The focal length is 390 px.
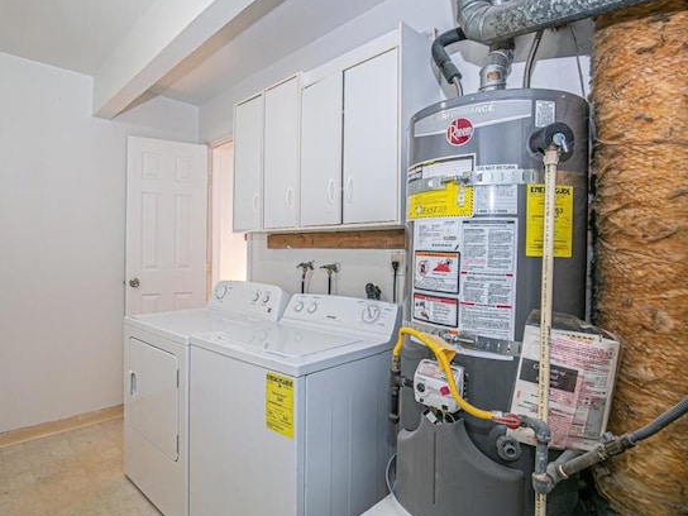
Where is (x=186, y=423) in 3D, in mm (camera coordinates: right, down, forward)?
(-701, 733, 1713)

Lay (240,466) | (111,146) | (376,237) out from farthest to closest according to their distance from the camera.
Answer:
(111,146), (376,237), (240,466)

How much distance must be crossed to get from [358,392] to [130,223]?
252 cm

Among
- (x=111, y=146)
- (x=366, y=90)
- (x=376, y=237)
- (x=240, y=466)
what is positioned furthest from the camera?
(x=111, y=146)

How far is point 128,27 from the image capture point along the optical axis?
2.25 metres

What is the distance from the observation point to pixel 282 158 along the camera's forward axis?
2135mm

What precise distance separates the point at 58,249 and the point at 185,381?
74.6 inches

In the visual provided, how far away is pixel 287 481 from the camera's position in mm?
1292

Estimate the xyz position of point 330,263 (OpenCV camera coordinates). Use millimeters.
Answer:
(-82, 34, 2312)

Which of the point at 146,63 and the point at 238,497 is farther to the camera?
the point at 146,63

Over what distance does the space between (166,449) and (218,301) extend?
2.96ft

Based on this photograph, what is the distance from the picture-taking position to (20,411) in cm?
267

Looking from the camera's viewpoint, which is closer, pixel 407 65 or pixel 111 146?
pixel 407 65

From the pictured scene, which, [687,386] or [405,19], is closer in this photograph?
[687,386]

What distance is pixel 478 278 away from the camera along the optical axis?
1042mm

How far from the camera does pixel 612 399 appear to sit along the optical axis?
1.02 m

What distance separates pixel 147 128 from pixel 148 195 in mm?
593

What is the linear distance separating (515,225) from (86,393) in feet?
10.8

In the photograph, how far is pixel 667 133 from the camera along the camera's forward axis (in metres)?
0.96

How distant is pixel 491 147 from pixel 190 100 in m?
3.17

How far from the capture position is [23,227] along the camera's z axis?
266 cm

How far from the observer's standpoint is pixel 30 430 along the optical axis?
268cm

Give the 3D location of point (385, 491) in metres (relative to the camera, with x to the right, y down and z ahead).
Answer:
(0.17, 0.96, 1.63)
